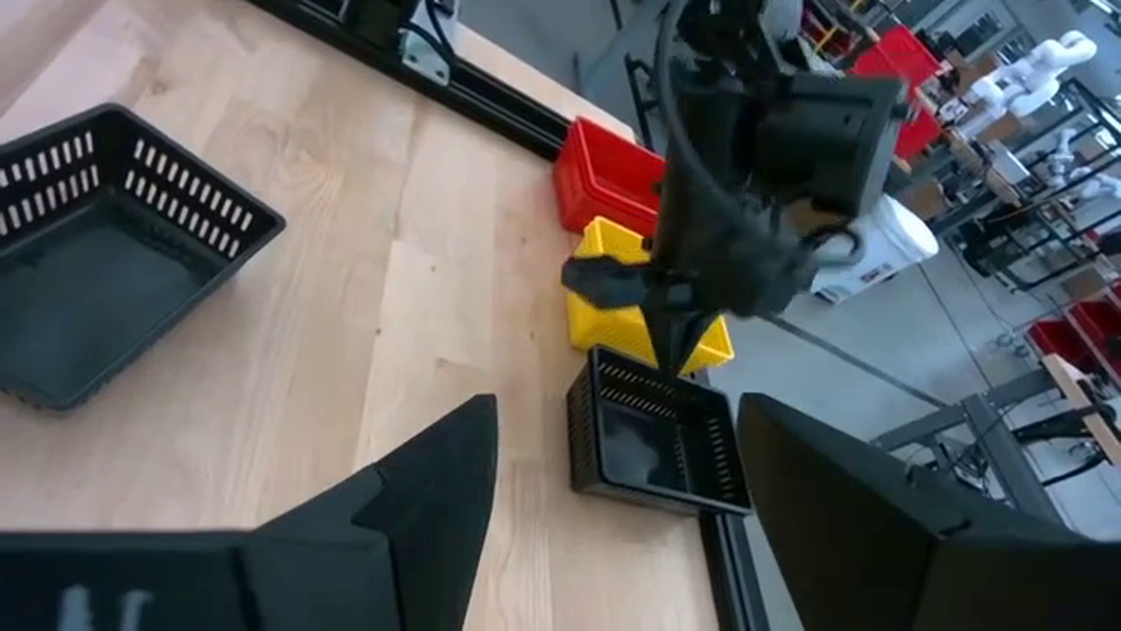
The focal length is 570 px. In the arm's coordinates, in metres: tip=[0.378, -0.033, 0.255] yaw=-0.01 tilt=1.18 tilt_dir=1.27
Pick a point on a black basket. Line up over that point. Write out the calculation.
Black basket: pixel (130, 228)
Where the gripper would land: below the image
Gap right in the image ≈ -0.155 m
Gap up in the image ≈ 0.200 m
Image right, in the arm's axes = (cos(yaw), sin(yaw)) = (cos(-0.01), sin(-0.01)) = (1.000, -0.010)
Image up, in the arm's axes = (-sin(yaw), cos(yaw)) = (0.010, 1.000)
Move = gap right · image right + gap up · image up = -0.155 · (1.000, -0.010) + 0.200 · (0.010, 1.000) = (-0.153, 0.202) m
Goal = tip + move = (0.378, -0.033) + (-0.153, 0.202) = (0.225, 0.169) m
Distance to move = √((-0.153)² + 0.202²) = 0.253 m
Lined up before moving (within 0.02 m)? 0.253 ≥ 0.02, so no
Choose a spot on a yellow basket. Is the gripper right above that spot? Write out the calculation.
Yellow basket: pixel (613, 326)
Where the gripper would land: below the image
Gap right in the image ≈ 0.182 m
Gap up in the image ≈ 0.265 m
Image right, in the arm's axes = (cos(yaw), sin(yaw)) = (cos(-0.01), sin(-0.01)) = (1.000, -0.010)
Image up, in the arm's axes = (-sin(yaw), cos(yaw)) = (0.010, 1.000)
Move = gap right · image right + gap up · image up = 0.182 · (1.000, -0.010) + 0.265 · (0.010, 1.000) = (0.185, 0.263) m
Goal = tip + move = (0.378, -0.033) + (0.185, 0.263) = (0.563, 0.230) m
Distance to move = √(0.185² + 0.263²) = 0.322 m
Lined up (within 0.02 m)? 0.322 ≥ 0.02, so no
